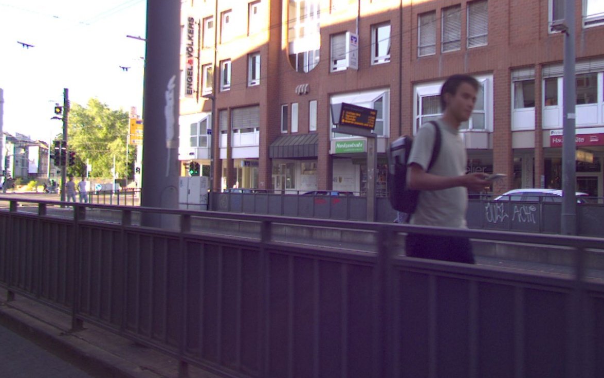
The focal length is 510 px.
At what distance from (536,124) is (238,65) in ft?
63.6

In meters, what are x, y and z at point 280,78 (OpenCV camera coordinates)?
(-1.33, -6.70, 31.93)

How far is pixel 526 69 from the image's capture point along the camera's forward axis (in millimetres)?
21085

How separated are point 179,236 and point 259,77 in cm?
1964

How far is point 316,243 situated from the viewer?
13088 millimetres

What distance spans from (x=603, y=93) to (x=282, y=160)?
18.8 metres

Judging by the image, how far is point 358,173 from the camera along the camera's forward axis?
30.6 meters

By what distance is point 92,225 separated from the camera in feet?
60.7

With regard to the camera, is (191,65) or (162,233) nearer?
(162,233)

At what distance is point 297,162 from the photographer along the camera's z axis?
34.0 m

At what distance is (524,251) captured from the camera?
1004cm

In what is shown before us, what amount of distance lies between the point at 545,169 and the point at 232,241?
14.1 m

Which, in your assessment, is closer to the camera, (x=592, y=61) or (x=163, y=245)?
(x=163, y=245)

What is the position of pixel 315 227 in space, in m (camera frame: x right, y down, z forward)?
(0.36, 0.98, 13.66)

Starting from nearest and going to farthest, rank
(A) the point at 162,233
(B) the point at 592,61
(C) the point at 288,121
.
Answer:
(A) the point at 162,233 → (B) the point at 592,61 → (C) the point at 288,121

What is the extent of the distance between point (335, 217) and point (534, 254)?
7.08 m

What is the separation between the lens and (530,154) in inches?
938

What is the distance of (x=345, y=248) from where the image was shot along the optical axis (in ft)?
39.5

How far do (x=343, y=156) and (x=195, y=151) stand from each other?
470 inches

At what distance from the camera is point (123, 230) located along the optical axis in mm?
16446

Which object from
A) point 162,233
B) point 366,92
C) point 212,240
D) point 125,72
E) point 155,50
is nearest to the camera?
point 155,50

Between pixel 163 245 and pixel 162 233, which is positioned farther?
pixel 162 233

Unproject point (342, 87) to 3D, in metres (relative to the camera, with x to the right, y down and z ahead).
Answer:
(2.14, -5.31, 27.29)
